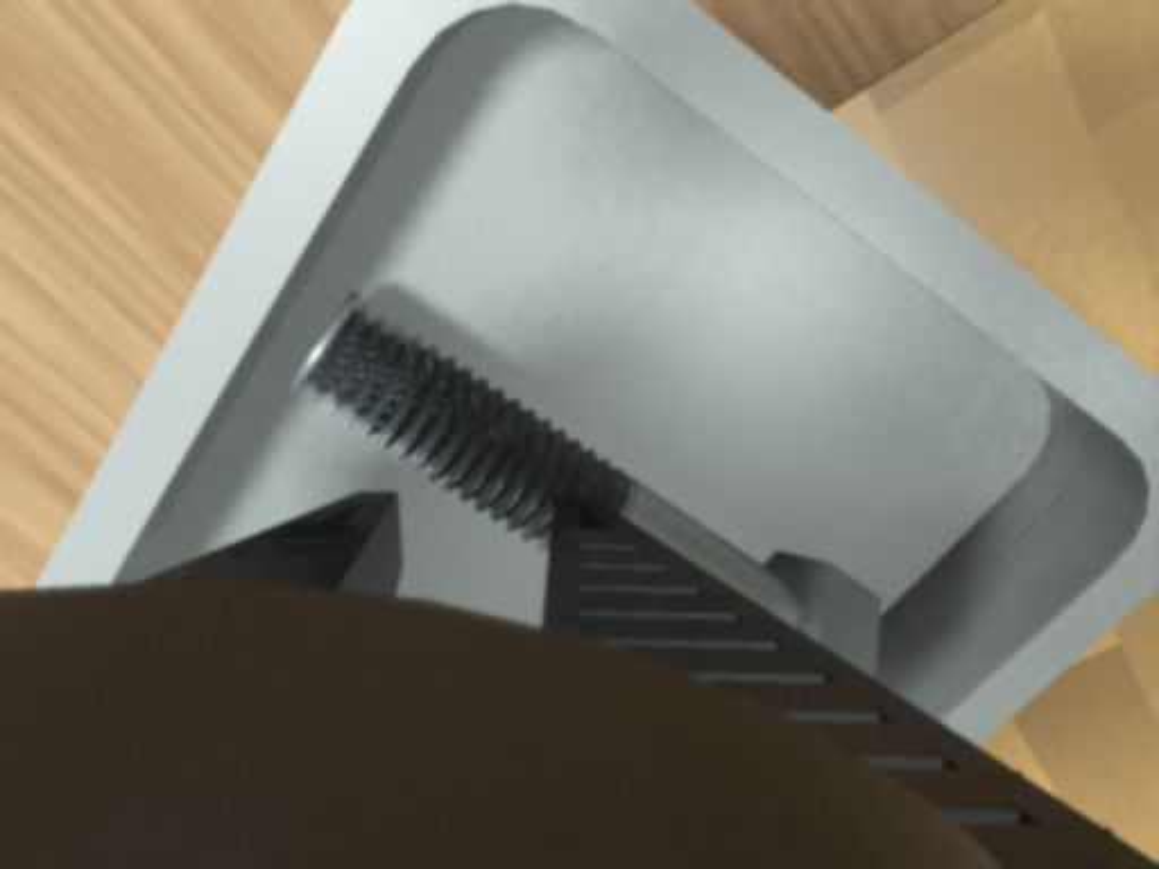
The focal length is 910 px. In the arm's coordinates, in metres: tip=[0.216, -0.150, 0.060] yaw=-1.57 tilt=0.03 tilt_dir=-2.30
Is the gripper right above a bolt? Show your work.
Bolt: pixel (551, 465)
Spot straight below the gripper: (488, 457)
Gap right in the image ≈ 0.010 m
Gap up in the image ≈ 0.007 m
Image right, in the arm's axes = (cos(yaw), sin(yaw)) = (cos(-1.57), sin(-1.57)) = (0.001, -1.000)
Image up, in the arm's axes = (-sin(yaw), cos(yaw)) = (1.000, 0.001)
Move = gap right × image right + gap up × image up = 0.010 × (0.001, -1.000) + 0.007 × (1.000, 0.001) = (0.007, -0.010) m
Goal = tip + move = (0.216, -0.150) + (0.007, -0.010) = (0.223, -0.160) m
Distance to move = √(0.007² + (-0.010)²) = 0.012 m
Lined up (within 0.02 m)? 0.012 < 0.02, so yes
